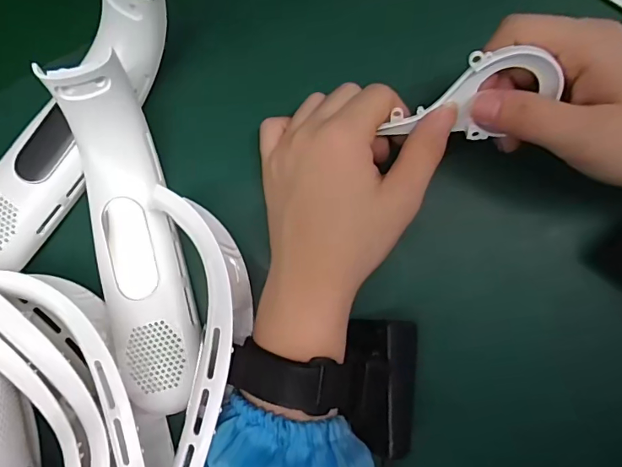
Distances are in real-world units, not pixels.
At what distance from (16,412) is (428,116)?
0.924 ft

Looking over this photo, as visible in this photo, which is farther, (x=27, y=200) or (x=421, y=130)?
(x=27, y=200)

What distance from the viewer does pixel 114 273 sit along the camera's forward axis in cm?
26.7

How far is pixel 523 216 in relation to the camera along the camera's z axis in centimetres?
29.7

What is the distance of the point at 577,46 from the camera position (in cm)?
22.2

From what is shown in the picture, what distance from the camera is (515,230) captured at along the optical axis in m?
0.303

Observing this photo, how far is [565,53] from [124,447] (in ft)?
0.930

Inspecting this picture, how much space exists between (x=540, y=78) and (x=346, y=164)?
0.330ft

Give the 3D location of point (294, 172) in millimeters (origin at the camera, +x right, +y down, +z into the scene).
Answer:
(-9, -31, 243)

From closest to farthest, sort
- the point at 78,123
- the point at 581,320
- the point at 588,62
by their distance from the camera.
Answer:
1. the point at 588,62
2. the point at 78,123
3. the point at 581,320

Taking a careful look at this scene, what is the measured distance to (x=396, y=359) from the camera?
0.254 m

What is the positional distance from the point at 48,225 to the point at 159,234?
0.073 metres

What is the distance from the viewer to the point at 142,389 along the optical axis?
0.844ft

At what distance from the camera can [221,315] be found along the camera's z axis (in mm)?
239

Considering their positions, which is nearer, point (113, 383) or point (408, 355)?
point (113, 383)

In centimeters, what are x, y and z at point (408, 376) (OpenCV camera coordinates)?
(5.2, 7.7, 25.9)

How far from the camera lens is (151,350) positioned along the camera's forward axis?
261 mm

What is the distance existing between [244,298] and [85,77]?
5.87 inches

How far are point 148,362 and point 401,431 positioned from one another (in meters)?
0.142

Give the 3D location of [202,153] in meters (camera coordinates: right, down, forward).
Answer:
(-0.072, -0.052, 0.304)

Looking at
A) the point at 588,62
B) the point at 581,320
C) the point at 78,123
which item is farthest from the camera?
the point at 581,320

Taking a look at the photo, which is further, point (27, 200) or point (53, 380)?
point (27, 200)

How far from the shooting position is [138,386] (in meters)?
0.257
